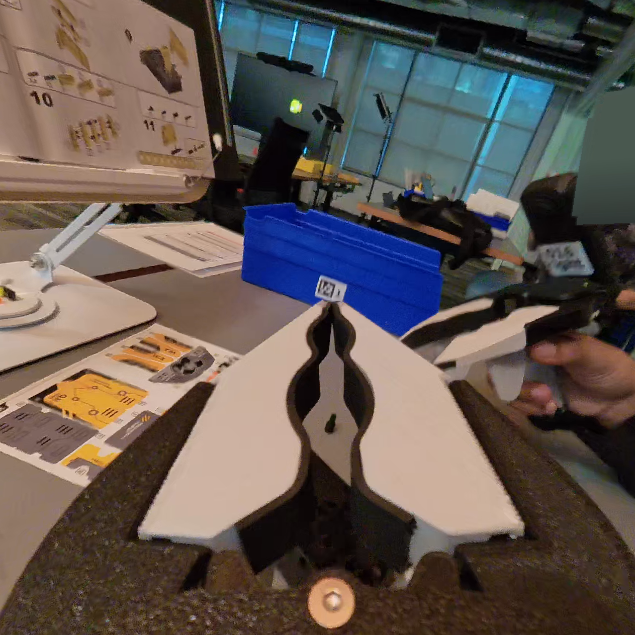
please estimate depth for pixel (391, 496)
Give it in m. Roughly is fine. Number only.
0.07

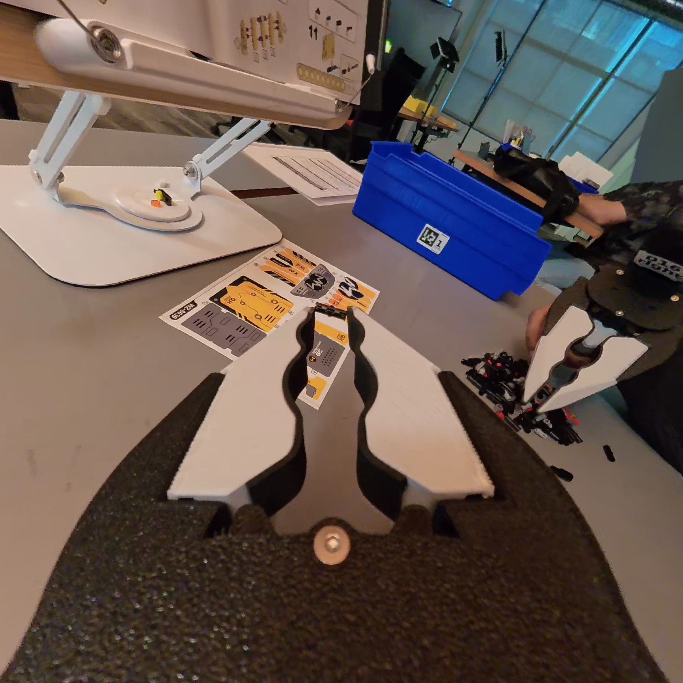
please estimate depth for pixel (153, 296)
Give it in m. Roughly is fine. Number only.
0.23

